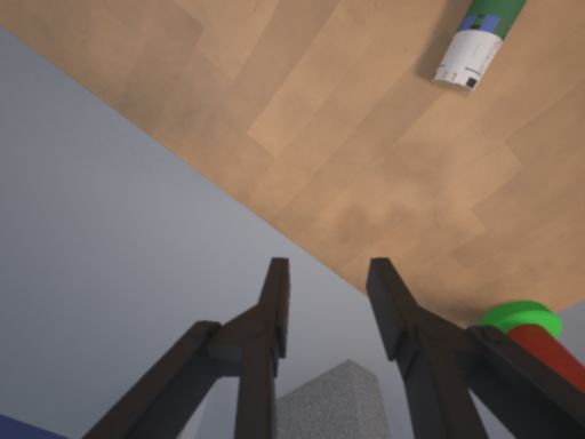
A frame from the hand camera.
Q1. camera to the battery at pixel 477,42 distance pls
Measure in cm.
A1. 16.3 cm

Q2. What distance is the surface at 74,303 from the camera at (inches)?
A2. 56.3 in

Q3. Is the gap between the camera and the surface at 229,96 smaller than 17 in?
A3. yep

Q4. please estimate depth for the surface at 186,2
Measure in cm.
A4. 19.0 cm

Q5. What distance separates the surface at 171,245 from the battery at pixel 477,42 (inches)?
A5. 50.0 in

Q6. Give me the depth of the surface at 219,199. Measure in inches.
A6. 39.7 in

